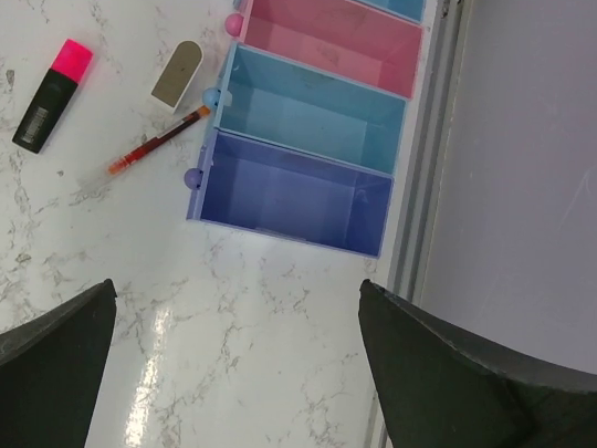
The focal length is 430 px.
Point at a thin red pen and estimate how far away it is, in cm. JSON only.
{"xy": [153, 147], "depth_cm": 40.5}
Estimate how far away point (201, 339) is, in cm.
41.2
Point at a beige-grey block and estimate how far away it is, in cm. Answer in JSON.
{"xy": [179, 74], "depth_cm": 38.2}
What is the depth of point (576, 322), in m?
0.332
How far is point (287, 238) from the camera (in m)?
0.422
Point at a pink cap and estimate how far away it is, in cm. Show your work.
Pixel: (73, 60)
Endpoints: (65, 75), (80, 44)
Size in the image = √((80 - 65)² + (75 - 44)²) = 34 px
Real size ≈ 3.1 cm
Distance = focal length · real size / size in the image = 430 · 3.1 / 34 = 39.2 cm
